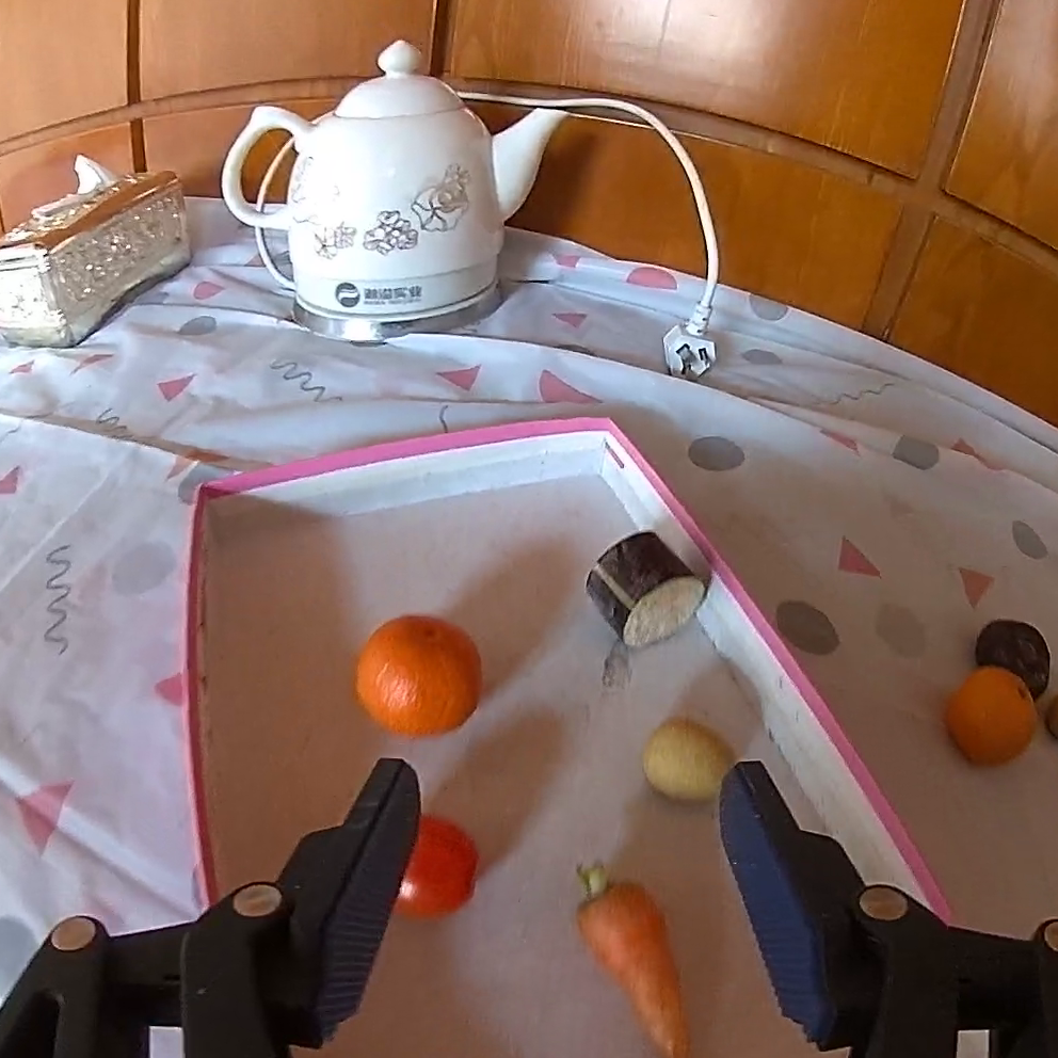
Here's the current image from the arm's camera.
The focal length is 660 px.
Prompt: Planning a pinch grasp on the orange seen at x=421, y=673: how wide is it? Answer in centimeters.
Response: Roughly 3.7 cm

Prompt: Which object lies further away from the lens, the small yellow fruit seen at x=688, y=759 or the white kettle?
Response: The white kettle

Prompt: Find the distance between the orange seen at x=421, y=673 and the camera. Answer in centimeters.
Response: Roughly 18.1 cm

Prompt: What's the 3D distance the white kettle seen at x=403, y=187 to the tomato seen at x=439, y=875? Answer in centimeters.
Response: Roughly 35.4 cm

